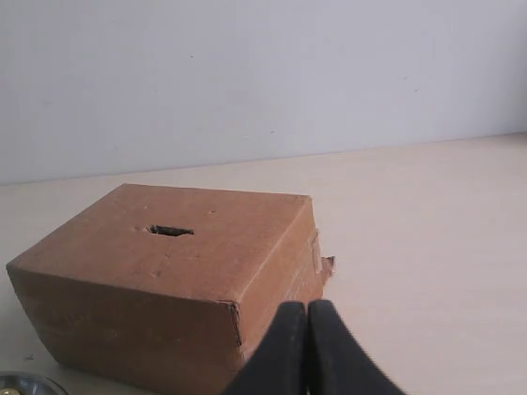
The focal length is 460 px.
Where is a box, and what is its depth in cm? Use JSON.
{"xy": [161, 282], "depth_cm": 30.4}
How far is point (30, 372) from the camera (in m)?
0.396
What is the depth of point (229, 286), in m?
0.289
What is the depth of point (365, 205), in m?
0.558
